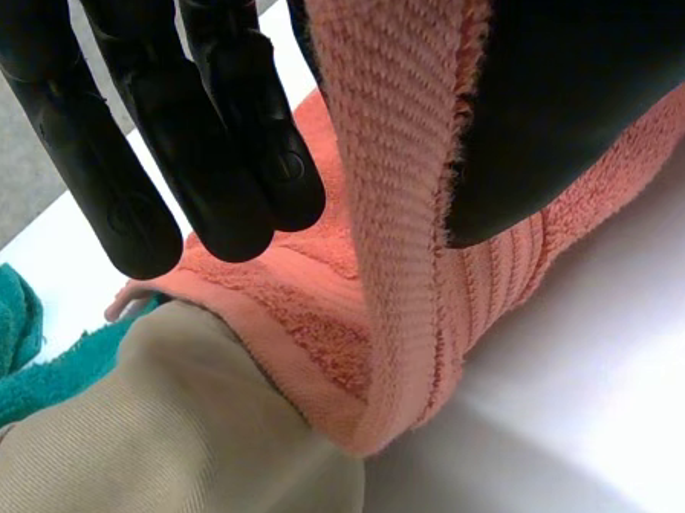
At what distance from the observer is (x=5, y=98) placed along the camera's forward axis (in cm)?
58.8

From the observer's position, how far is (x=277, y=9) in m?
0.70

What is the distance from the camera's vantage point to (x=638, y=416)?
182 millimetres

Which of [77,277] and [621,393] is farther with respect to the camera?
[77,277]

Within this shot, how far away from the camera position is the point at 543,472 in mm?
182

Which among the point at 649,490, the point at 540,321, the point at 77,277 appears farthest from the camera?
the point at 77,277

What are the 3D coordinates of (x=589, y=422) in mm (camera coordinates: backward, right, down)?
(-186, 75, 51)

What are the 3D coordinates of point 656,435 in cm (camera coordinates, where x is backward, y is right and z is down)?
(-17.6, 9.0, 5.2)

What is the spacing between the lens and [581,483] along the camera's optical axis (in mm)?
176

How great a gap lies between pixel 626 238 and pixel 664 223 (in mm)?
14

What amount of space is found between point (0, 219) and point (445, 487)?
0.59 metres

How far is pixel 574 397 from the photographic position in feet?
0.63

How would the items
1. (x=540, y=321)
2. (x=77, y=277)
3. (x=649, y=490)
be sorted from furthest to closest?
(x=77, y=277)
(x=540, y=321)
(x=649, y=490)

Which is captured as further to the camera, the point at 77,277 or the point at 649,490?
the point at 77,277

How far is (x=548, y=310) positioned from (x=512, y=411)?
0.04 meters

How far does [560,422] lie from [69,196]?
57.6cm

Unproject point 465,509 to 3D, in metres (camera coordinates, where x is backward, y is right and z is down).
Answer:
(-0.185, 0.038, 0.078)

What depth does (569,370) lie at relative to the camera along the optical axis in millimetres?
199

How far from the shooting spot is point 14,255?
1.922ft

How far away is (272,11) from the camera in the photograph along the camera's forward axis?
0.71 m

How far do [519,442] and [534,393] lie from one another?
1.7 centimetres

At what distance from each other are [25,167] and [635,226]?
23.52 inches
